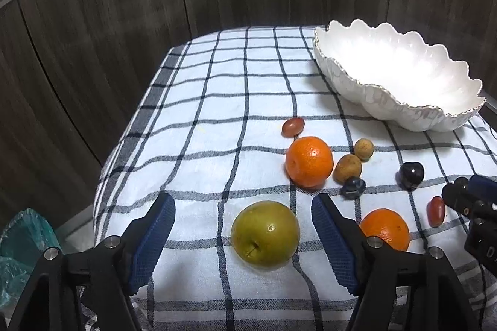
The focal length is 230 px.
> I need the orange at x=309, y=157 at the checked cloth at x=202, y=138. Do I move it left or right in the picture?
left
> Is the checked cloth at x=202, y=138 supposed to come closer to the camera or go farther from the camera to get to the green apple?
closer
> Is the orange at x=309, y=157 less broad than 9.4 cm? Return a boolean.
true
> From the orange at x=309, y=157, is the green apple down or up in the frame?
down
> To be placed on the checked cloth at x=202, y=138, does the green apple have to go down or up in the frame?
up
